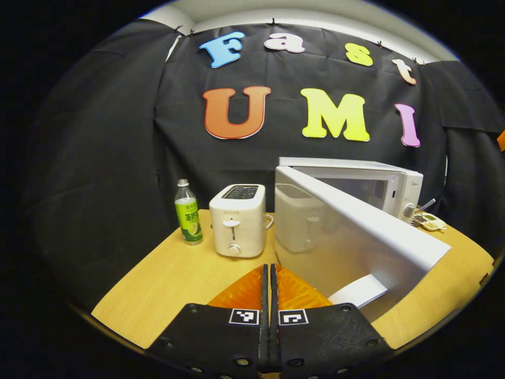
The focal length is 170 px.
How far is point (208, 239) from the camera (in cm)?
44.7
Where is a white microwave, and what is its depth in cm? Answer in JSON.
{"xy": [380, 183], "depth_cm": 40.3}
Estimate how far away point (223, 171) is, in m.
0.702
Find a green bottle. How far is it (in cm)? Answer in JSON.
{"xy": [185, 199], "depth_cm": 37.7}
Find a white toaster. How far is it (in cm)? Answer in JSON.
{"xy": [237, 208], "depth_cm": 33.5}
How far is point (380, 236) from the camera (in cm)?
9.5
